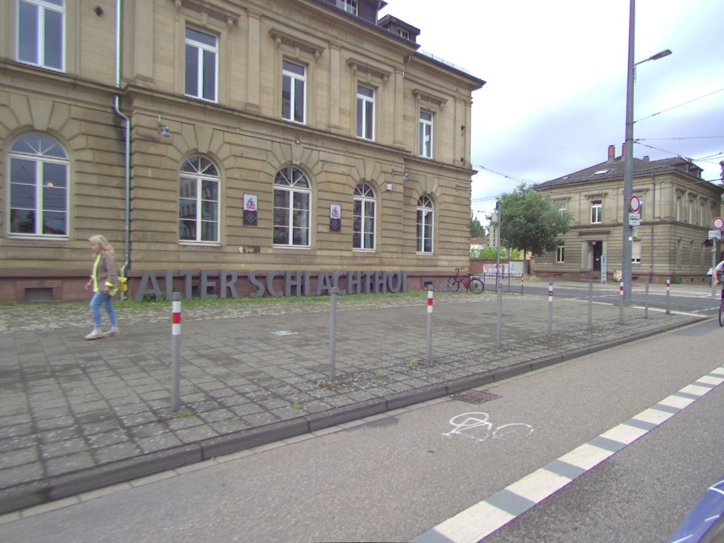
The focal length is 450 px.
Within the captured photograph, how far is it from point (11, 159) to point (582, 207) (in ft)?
152

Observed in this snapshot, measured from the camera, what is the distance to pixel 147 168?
12.9m

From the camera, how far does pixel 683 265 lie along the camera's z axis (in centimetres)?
4095

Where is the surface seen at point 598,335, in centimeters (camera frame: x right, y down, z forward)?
(491, 129, 930)

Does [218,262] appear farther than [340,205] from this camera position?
No

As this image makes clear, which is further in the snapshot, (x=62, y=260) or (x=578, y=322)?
(x=62, y=260)

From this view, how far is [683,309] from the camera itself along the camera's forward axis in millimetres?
15110

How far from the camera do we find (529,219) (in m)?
41.8

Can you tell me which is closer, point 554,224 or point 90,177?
point 90,177

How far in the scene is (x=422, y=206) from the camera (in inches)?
828

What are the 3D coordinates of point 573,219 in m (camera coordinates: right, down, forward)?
(20.59, -4.86, 43.75)

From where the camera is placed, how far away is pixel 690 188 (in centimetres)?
4214

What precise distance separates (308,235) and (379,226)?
129 inches

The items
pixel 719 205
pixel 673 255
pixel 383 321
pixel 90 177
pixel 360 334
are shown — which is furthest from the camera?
pixel 719 205

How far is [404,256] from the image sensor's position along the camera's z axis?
2004 centimetres

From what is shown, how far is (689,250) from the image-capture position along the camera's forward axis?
4193 cm

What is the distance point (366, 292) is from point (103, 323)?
35.5ft

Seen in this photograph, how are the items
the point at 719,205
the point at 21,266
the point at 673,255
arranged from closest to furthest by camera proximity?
the point at 21,266 < the point at 673,255 < the point at 719,205

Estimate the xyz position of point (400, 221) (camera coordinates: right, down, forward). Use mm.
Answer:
(1628, -2062, 19109)

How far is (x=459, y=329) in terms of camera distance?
9.59 m

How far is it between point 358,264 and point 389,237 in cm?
195

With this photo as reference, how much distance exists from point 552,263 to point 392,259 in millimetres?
34702

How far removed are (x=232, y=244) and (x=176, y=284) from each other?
216 centimetres
